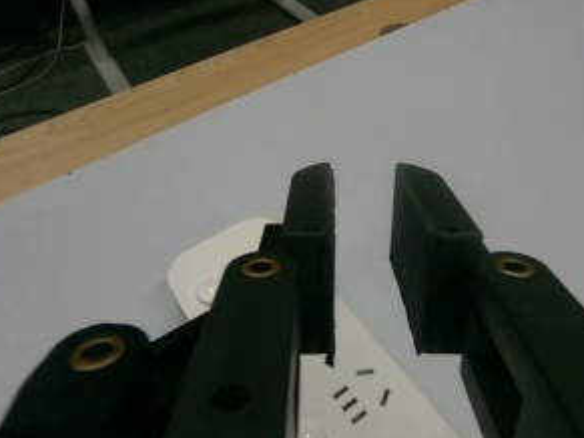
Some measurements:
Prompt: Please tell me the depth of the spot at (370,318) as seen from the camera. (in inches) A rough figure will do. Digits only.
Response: 9

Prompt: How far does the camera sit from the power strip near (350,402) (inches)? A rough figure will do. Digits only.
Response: 7

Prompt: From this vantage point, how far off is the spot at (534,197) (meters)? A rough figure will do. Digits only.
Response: 0.29

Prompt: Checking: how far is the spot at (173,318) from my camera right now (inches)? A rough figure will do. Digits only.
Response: 10

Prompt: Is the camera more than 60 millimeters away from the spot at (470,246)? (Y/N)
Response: Y.

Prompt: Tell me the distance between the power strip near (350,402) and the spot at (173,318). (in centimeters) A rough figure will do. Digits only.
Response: 11

